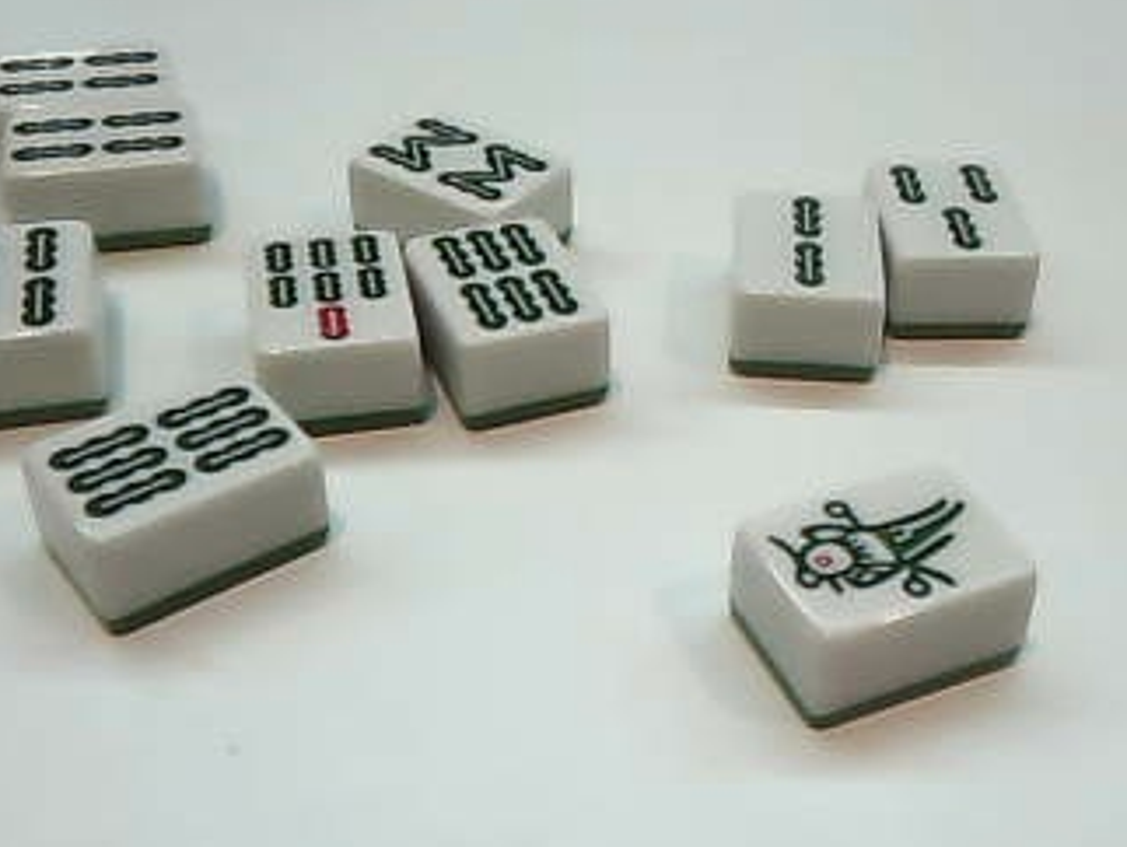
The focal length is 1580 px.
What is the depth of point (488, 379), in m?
0.318
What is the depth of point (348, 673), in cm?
27.1
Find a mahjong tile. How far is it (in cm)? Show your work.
Pixel: (169, 505)
Opposite edges: (52, 551), (309, 440)
Apparent size = sqrt((309 - 52)^2 + (551 - 440)^2) = 280 px
True size ≈ 4.7 cm
Depth = focal length * true size / apparent size = 1580 * 4.7 / 280 = 26.5 cm
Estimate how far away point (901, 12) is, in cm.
49.6
